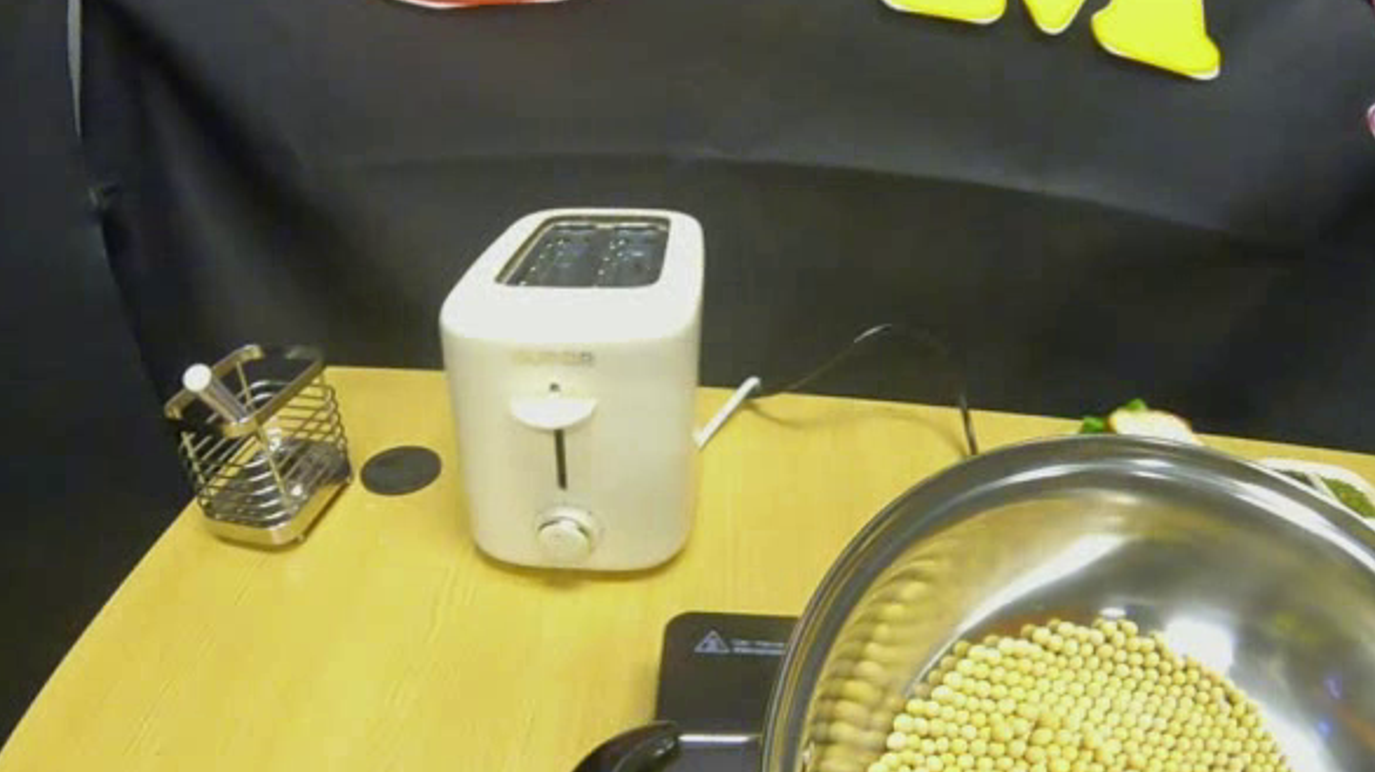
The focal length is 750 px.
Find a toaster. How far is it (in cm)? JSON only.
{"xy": [573, 313], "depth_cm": 29.3}
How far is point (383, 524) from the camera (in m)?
0.400
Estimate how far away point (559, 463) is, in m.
0.328
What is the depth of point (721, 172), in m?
0.576
